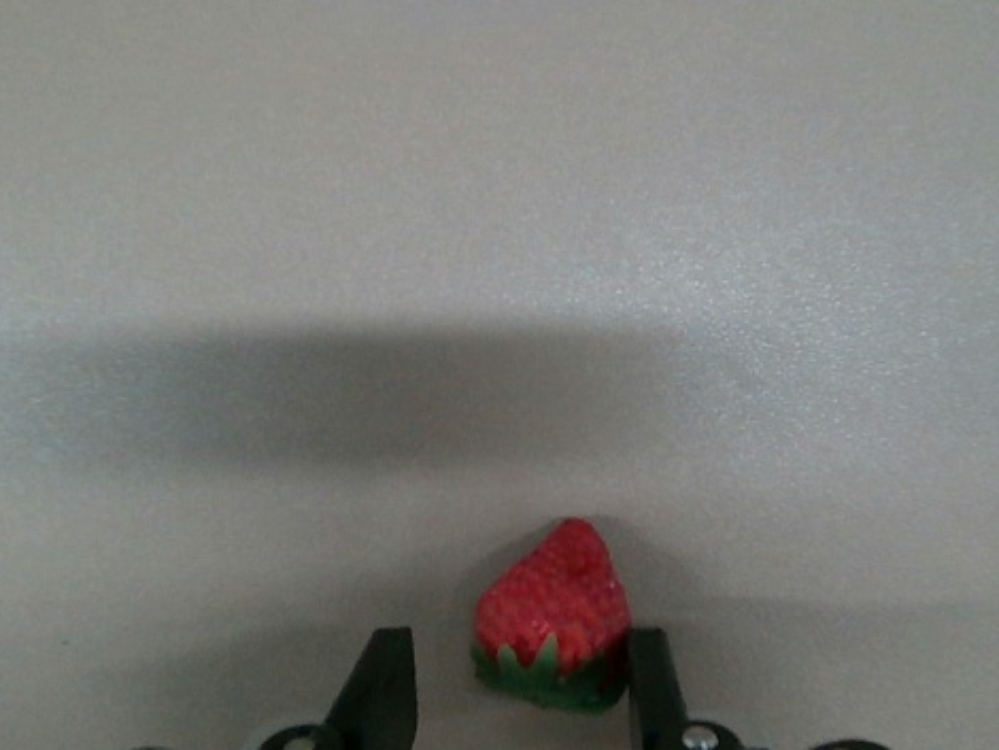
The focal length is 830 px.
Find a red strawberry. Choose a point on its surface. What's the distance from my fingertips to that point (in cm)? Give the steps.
Where the fingertips would meet: pixel (518, 680), depth: about 16.4 cm
Red strawberry: pixel (551, 623), depth: about 14.5 cm
Forward = object depth - fingertip depth = 14.5 - 16.4 = -1.9 cm
Right of the fingertips: about 0.7 cm
Down from the fingertips: about -1.7 cm
Total distance = sqrt(forward^2 + right^2 + down^2) = sqrt((-1.9)^2 + 0.7^2 + (-1.7)^2) = 2.6 cm
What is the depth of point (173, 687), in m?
0.167
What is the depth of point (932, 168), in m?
0.165
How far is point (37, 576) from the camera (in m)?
0.166
